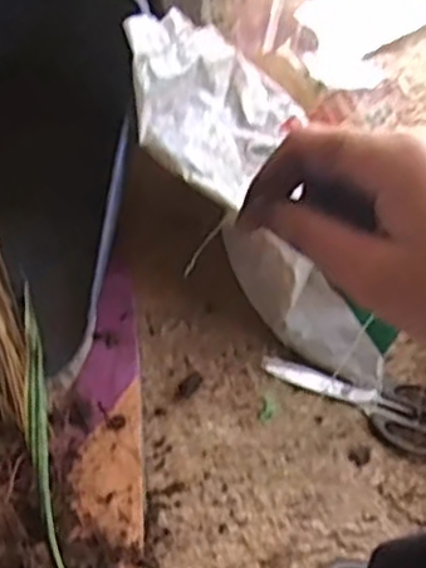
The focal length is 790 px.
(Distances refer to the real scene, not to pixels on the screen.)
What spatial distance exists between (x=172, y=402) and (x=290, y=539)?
0.620 ft

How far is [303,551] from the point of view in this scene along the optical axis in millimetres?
764

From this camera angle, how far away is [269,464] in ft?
2.662

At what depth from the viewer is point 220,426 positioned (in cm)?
82.7

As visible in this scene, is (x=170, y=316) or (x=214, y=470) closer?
(x=214, y=470)

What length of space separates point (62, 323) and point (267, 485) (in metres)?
0.290

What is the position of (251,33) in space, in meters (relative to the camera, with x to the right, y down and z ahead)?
(0.044, -0.297, 0.997)

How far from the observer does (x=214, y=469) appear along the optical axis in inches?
31.55

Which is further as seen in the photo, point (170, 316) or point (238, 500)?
point (170, 316)

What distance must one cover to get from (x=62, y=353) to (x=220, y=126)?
0.299 metres

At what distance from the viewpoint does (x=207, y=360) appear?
2.853ft

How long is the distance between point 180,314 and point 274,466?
8.06 inches

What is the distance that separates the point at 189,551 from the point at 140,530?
0.172 ft

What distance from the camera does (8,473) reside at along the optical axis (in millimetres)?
750

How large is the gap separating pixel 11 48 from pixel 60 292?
269 millimetres

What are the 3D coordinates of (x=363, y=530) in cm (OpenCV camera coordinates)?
(15.2, 24.9, 78.4)

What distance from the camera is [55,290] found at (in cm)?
89.3

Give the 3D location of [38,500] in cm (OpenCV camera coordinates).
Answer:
(-17.1, 21.3, 74.4)

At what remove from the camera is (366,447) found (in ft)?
2.716

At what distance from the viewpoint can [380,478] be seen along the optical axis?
81.4cm
